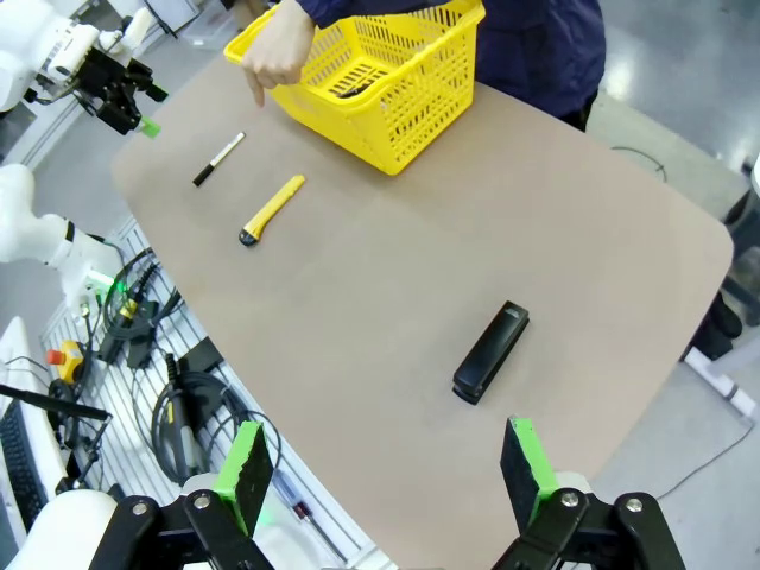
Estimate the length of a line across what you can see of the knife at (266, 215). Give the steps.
True size ≈ 14.7 cm
Endpoints: (242, 244), (300, 176)
Size in pixels = √((300 - 242)² + (244 - 176)²) = 89 px
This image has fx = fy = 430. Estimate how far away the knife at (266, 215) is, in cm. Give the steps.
Depth = focal length · true size / size in pixels = 430 · 14.7 / 89 = 71.0 cm
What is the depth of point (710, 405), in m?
1.011
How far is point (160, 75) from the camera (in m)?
2.744
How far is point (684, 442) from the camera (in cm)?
100.9
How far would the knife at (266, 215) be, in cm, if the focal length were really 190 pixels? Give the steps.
Depth = focal length · true size / size in pixels = 190 · 14.7 / 89 = 31.4 cm
